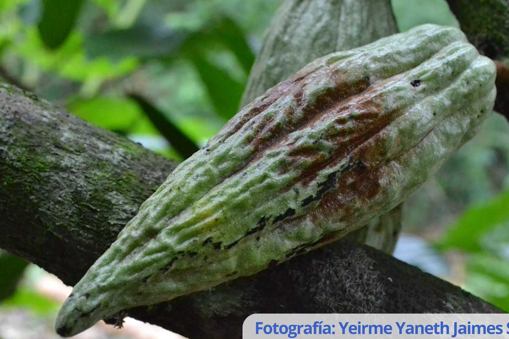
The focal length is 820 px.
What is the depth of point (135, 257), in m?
0.30
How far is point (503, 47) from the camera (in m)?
0.40
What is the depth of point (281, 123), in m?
0.33
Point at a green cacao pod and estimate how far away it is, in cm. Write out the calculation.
Pixel: (297, 171)
Opposite edges: (57, 319), (486, 58)
Apparent size = √((486 - 57)² + (319 - 58)²) = 502 px
Real size ≈ 20.0 cm
Distance from the camera = focal length × real size / apparent size = 820 × 20.0 / 502 = 32.7 cm
